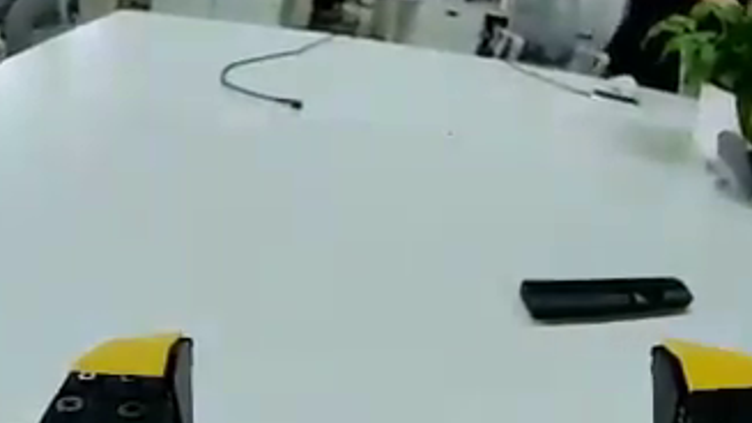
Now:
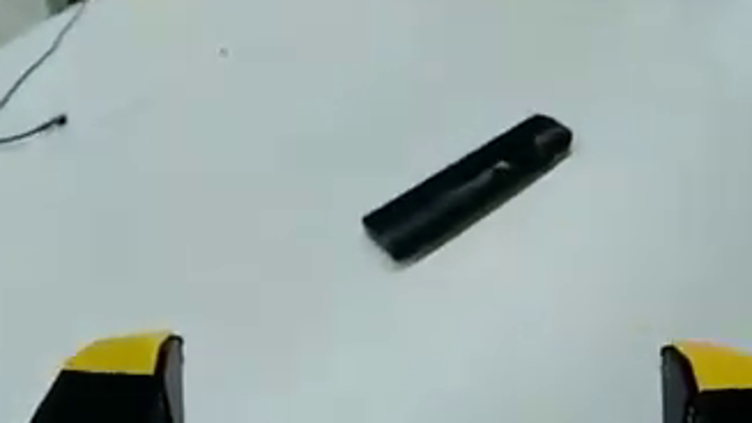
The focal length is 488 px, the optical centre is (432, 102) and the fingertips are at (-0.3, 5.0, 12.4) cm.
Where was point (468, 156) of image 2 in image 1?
[615, 279]
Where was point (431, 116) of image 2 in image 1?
[595, 247]
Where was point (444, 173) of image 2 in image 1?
[594, 282]
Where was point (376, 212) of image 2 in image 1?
[534, 281]
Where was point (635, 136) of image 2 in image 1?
[739, 324]
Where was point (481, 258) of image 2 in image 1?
[598, 350]
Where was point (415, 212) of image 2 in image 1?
[562, 294]
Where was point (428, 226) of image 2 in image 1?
[568, 308]
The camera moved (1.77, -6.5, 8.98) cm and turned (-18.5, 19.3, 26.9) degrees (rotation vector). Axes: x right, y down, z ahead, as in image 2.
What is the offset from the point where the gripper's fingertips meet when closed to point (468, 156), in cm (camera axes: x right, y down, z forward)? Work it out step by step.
In image 1: (615, 279)
Lens distortion: too large to triangulate
Depth ~ 31.9 cm
Right of the camera = (x - centre x) * depth / focal length = (468 - 432) * 31.9 / 488 = 2.4 cm
Down from the camera = (y - centre y) * depth / focal length = (156 - 102) * 31.9 / 488 = 3.5 cm
From the fingertips = (right, down, depth) - fingertips = (2.4, 3.5, 31.9) - (-0.3, 5.0, 12.4) = (2.7, -1.5, 19.5) cm
Between the fingers? no
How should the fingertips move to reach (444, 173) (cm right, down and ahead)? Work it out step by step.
In image 1: (594, 282)
Lens distortion: too large to triangulate
Depth ~ 30.6 cm
Right of the camera = (x - centre x) * depth / focal length = (444 - 432) * 30.6 / 488 = 0.8 cm
Down from the camera = (y - centre y) * depth / focal length = (173 - 102) * 30.6 / 488 = 4.5 cm
From the fingertips = (right, down, depth) - fingertips = (0.8, 4.5, 30.6) - (-0.3, 5.0, 12.4) = (1.1, -0.5, 18.2) cm
Between the fingers? no
